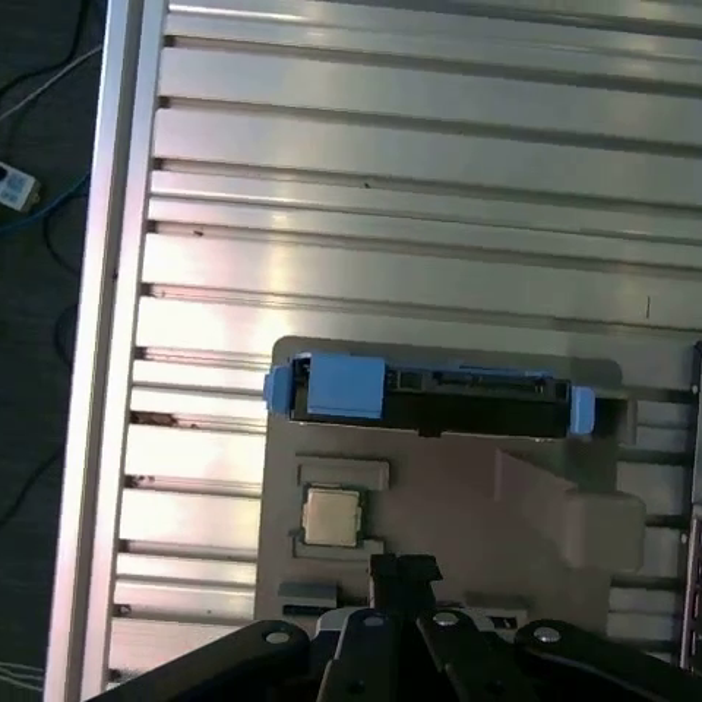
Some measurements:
Operator: How far should the jaws open to grab the small silver chip?
Robot: 1.4in
